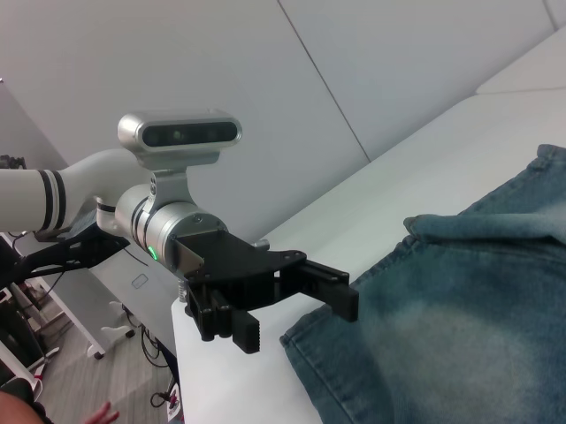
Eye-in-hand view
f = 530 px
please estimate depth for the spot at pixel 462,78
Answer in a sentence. The camera depth at the spot at pixel 462,78 is 924 mm.
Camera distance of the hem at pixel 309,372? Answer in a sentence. The distance between the lens and the hem at pixel 309,372 is 456 mm.
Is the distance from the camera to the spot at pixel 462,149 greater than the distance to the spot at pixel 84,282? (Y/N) N
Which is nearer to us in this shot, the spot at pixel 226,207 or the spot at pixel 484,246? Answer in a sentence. Depth-wise, of the spot at pixel 226,207 and the spot at pixel 484,246, the nearer is the spot at pixel 484,246.
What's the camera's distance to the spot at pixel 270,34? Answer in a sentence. Seen from the camera, the spot at pixel 270,34 lies at a depth of 831 mm.
